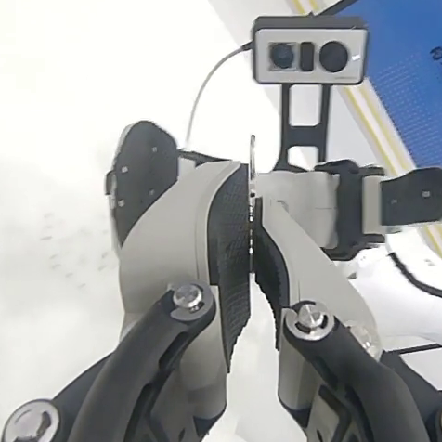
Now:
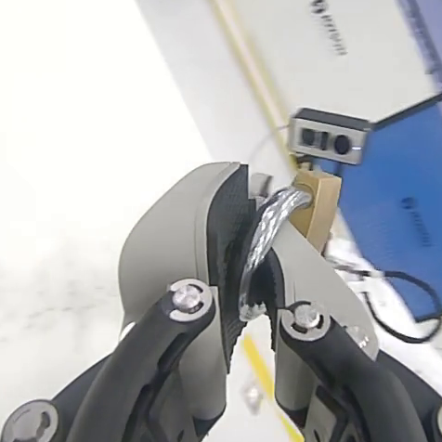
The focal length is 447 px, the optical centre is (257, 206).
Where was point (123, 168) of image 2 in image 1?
[153, 79]
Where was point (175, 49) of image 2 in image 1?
out of view
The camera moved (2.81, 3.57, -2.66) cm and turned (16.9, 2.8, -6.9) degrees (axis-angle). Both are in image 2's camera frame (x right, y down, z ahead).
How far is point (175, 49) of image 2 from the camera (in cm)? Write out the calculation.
In image 1: out of view, so can't triangulate
Estimated depth ~ 224.9 cm
